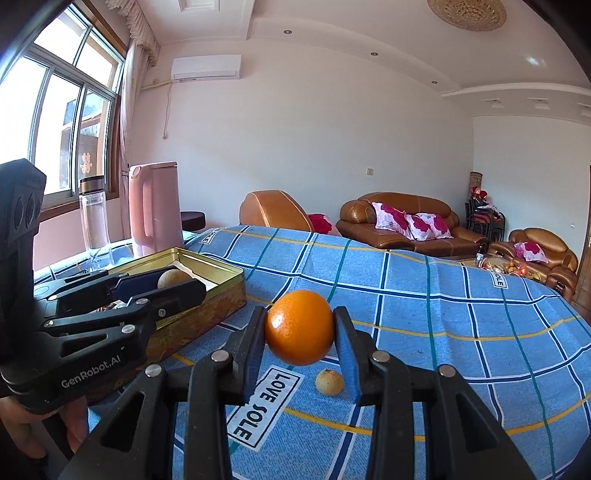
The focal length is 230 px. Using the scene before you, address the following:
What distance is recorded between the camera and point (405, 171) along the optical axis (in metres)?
2.83

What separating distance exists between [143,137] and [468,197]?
5.09m

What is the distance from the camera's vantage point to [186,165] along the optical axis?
214.1 centimetres

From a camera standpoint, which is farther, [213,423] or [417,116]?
[417,116]

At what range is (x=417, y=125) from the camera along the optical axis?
264.8cm

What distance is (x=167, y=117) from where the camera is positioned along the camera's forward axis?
1.87 metres

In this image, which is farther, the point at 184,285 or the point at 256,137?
the point at 256,137

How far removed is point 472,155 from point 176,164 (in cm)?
482.2

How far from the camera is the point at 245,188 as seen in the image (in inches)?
94.78

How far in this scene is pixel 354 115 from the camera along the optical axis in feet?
7.91

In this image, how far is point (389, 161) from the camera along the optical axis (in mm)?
2727

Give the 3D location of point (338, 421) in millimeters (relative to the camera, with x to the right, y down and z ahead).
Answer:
(33, 139, 148)

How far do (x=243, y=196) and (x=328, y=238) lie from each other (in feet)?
7.20

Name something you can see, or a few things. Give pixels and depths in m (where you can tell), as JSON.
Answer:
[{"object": "small tan fruit", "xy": [329, 382], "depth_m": 0.172}, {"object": "clear bottle", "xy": [94, 218]}, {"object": "cloth-covered table", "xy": [443, 314], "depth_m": 0.278}, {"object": "tray", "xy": [222, 281]}]

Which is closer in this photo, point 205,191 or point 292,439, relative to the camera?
point 292,439

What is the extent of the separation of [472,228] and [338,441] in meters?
3.99

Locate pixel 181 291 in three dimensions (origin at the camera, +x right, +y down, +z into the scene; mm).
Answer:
(-71, 23, 125)

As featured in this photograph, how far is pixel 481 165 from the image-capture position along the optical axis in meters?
2.94
